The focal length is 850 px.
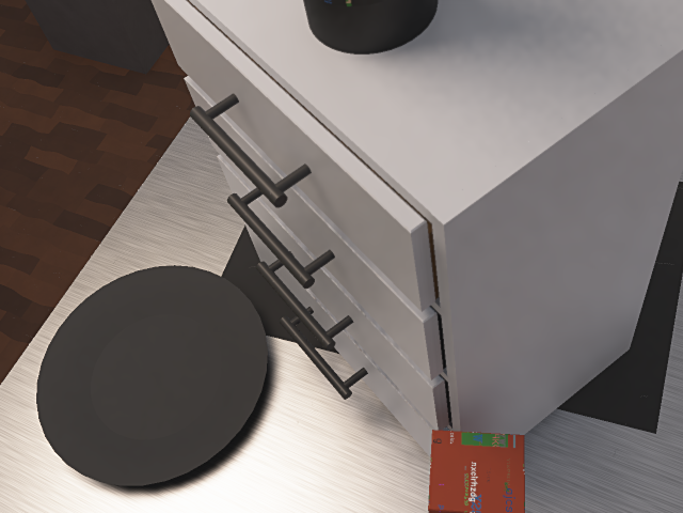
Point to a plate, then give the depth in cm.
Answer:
(152,375), 94.3 cm

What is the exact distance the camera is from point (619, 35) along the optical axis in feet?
1.72

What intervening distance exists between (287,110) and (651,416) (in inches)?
20.19

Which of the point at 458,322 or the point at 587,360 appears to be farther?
the point at 587,360

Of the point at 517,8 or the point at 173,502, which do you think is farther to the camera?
the point at 173,502

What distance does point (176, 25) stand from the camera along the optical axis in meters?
0.65

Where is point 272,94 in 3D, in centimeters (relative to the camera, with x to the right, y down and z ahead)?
(-4.6, -10.7, 55.9)

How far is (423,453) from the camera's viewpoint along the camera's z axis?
85.5 cm

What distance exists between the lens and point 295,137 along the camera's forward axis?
0.56 metres

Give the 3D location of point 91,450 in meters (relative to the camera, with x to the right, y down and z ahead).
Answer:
(-0.267, 0.207, 0.893)

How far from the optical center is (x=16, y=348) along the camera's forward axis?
204.8cm

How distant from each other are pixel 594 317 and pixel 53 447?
1.861 feet

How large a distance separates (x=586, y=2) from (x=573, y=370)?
0.38 meters

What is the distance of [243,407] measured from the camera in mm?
889

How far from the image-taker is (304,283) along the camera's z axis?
0.65 meters

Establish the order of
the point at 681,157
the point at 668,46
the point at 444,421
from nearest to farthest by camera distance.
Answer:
the point at 668,46 → the point at 681,157 → the point at 444,421

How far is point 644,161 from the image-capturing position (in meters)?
0.58

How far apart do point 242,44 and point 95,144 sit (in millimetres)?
1926
